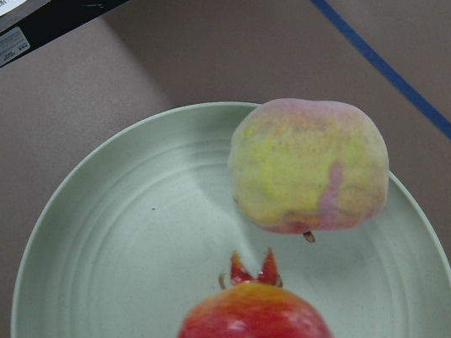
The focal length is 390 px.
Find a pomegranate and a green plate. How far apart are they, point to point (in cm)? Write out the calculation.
Pomegranate: at (255, 328), depth ≈ 16.2 cm
Green plate: at (129, 248), depth ≈ 23.8 cm
Gap across the image ≈ 6.6 cm
Depth gap = 23.8 - 16.2 = 7.6 cm
Straight-line distance = √(gap across the image² + depth gap²) = √(6.6² + 7.6²) = 10.1 cm
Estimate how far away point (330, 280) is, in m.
0.226
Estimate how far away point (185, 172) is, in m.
0.255
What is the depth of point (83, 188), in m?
0.238
